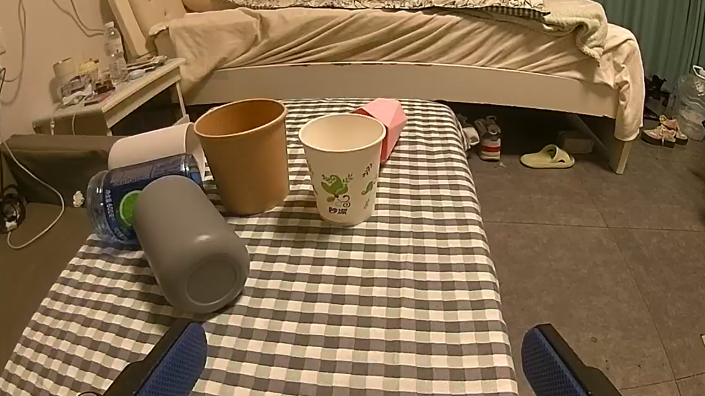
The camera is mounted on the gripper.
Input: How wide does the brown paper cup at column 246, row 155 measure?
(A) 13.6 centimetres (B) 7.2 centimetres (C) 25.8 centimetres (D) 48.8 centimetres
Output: (B)
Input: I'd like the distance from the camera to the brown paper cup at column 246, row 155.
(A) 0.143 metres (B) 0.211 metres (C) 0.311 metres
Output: (C)
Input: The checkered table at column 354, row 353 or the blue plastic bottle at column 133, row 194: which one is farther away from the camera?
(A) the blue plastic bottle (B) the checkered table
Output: (A)
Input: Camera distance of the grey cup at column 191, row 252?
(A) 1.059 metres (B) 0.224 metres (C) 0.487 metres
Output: (B)
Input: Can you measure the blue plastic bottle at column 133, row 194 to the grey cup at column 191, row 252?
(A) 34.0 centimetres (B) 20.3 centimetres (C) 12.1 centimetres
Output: (C)
